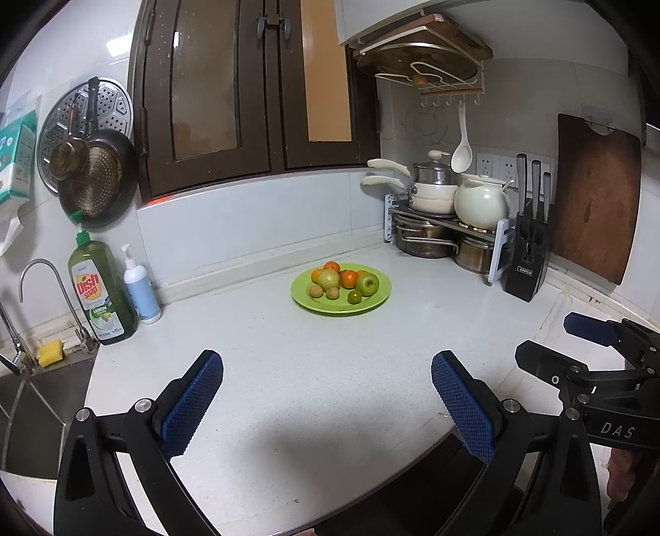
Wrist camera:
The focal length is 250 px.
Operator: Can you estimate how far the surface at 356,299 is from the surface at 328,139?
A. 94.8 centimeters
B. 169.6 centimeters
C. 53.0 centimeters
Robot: C
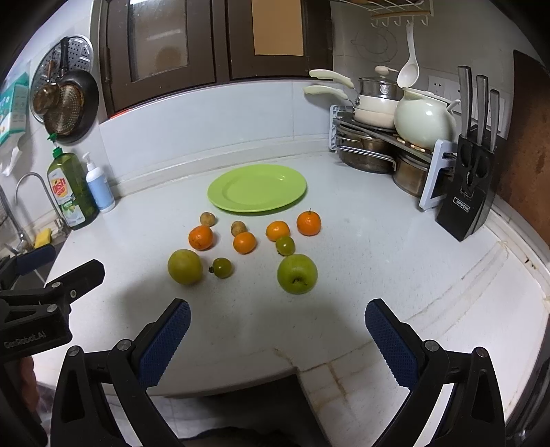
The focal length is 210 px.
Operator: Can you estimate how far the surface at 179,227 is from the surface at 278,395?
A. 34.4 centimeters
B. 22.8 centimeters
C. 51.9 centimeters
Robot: A
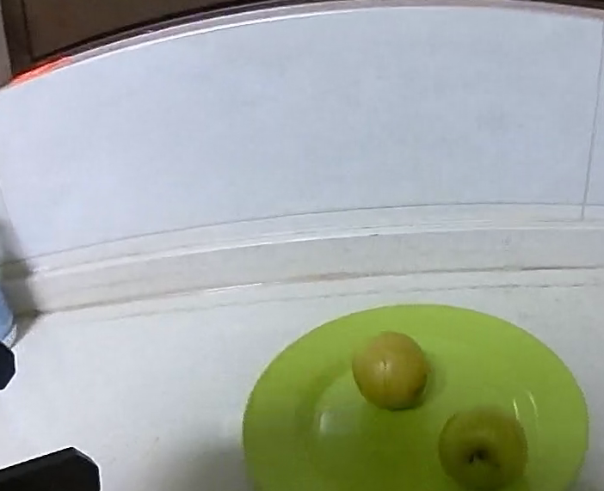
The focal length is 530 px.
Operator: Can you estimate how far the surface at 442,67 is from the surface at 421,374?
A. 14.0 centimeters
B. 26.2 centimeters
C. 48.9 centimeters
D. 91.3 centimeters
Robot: B
